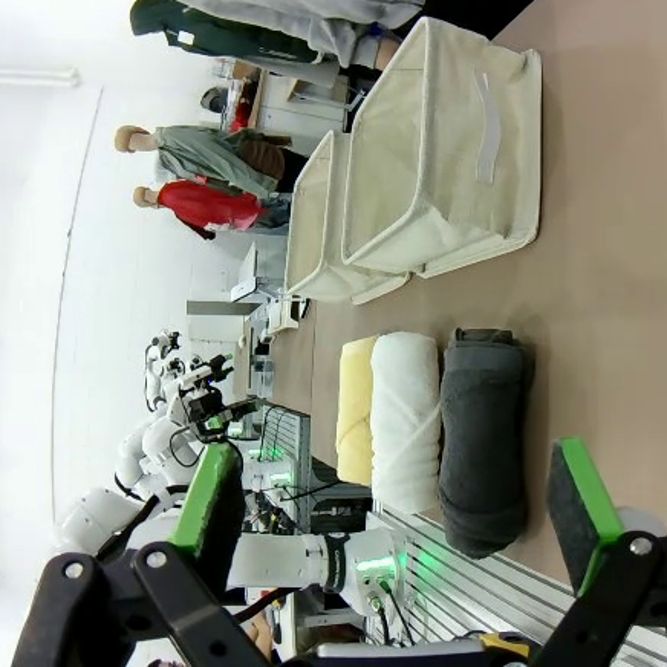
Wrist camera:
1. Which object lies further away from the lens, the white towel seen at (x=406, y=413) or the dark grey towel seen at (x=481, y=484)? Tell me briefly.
The white towel lies farther out.
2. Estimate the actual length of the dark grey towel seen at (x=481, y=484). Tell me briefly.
I'd guess 21.1 centimetres.
